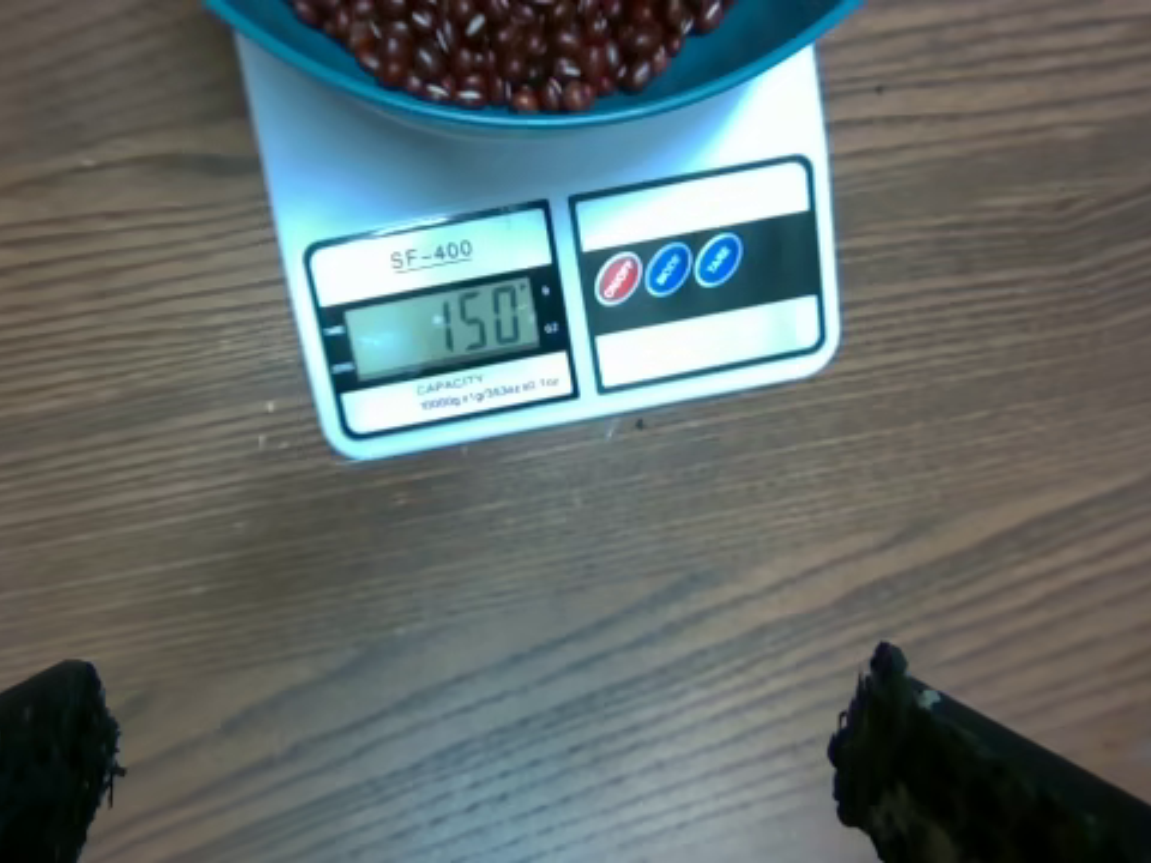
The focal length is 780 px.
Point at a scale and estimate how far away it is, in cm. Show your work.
Pixel: (286, 145)
Edge pixels: (282, 250), (831, 207)
Apparent size = sqrt((831 - 282)**2 + (250 - 207)**2) = 551 px
Real size ~ 15.3 cm
Depth = focal length * real size / apparent size = 780 * 15.3 / 551 = 21.7 cm
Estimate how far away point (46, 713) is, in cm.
8.3
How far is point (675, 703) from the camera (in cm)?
25.2
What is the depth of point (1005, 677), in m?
0.256
